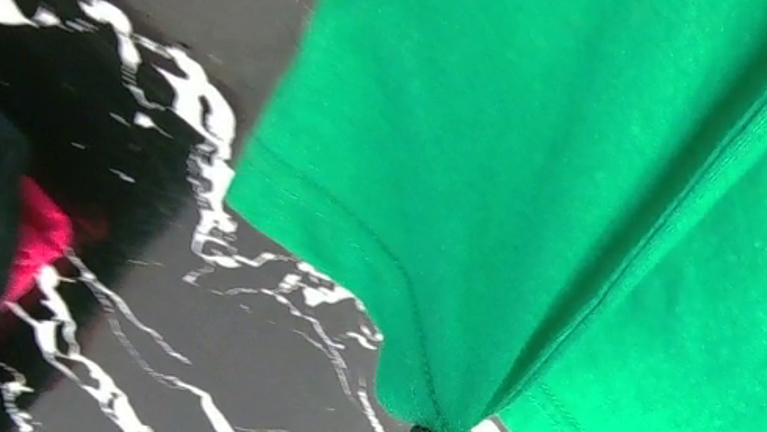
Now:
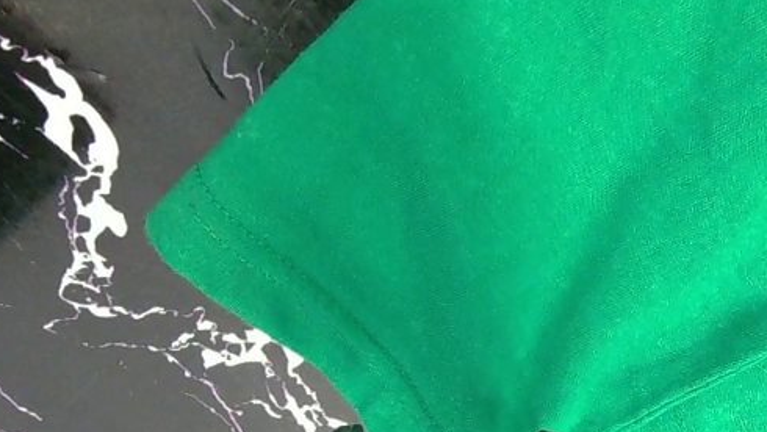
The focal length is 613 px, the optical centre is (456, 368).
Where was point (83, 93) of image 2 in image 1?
[207, 76]
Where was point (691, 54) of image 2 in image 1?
out of view
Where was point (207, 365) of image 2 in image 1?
[312, 303]
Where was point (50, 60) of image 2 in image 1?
[179, 50]
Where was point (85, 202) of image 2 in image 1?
[207, 167]
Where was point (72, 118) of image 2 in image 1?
[200, 98]
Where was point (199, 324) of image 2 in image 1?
[300, 267]
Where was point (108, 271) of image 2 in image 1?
[233, 226]
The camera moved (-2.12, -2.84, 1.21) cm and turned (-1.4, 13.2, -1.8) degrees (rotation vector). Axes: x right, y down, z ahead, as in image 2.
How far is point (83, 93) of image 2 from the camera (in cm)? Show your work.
Match in image 1: (207, 76)
Lens distortion: small
With the camera's turn undone = (207, 76) rotated by (1.4, -13.2, 1.8) degrees = (29, 5)
Parallax in y = 5 − 93 = -88 px
Pixels from centre = 5 − 368 = -363 px
Depth = (focal length × move down − pixels from centre × move ahead) ÷ parallax = (613 × (-2.84) − (-363) × 1.21) ÷ (-88) = (-1740.92 − (-439.23)) ÷ (-88) = -1301.69 ÷ (-88) = 14.8 cm
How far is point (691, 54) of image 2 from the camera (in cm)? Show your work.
Match in image 1: out of view, so can't triangulate
Depth by eye ≈ 12.6 cm
